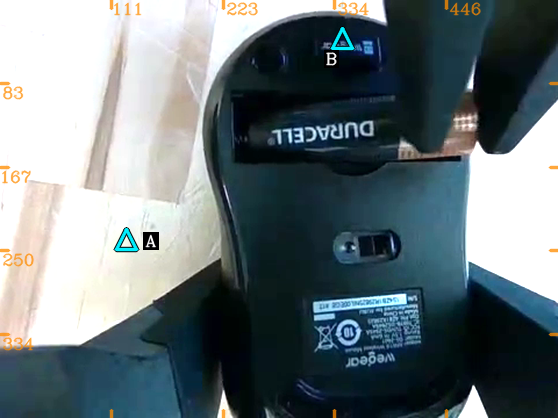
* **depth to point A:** 11.3 cm.
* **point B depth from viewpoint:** 7.9 cm.
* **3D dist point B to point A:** 8.0 cm.
